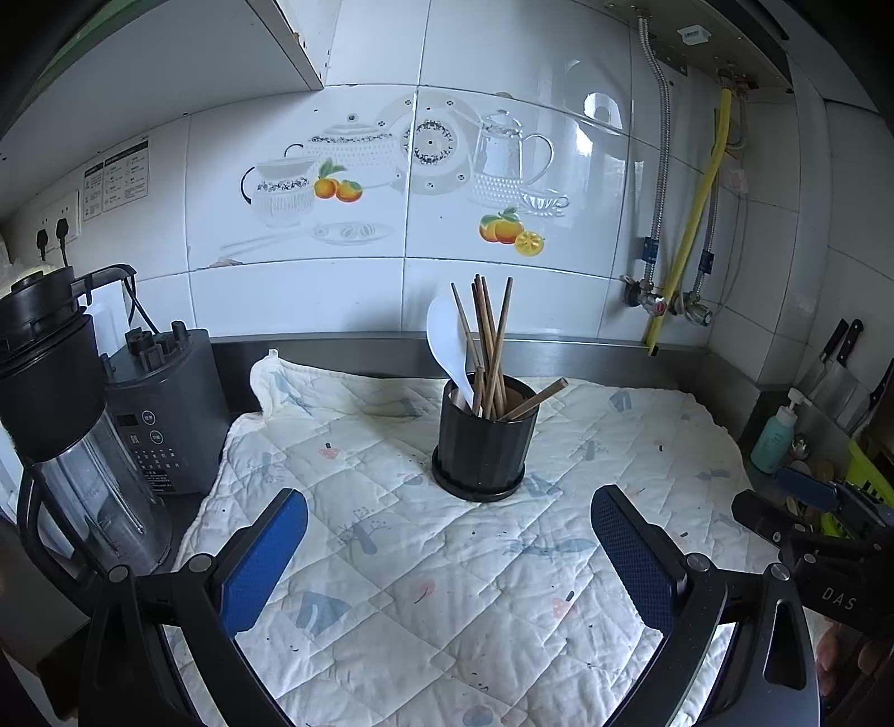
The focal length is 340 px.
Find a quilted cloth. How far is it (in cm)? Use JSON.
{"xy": [417, 604], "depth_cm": 25.7}
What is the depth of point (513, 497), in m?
0.383
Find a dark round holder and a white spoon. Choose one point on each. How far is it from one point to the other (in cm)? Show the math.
Dark round holder: at (479, 455), depth: about 34.9 cm
White spoon: at (445, 336), depth: about 37.4 cm
Gap across the image: about 13.0 cm
Depth gap = 37.4 - 34.9 = 2.5 cm
Distance = sqrt(gap across the image^2 + depth gap^2) = sqrt(13.0^2 + 2.5^2) = 13.2 cm
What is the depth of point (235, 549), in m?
0.071
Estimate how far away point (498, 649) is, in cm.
22.2
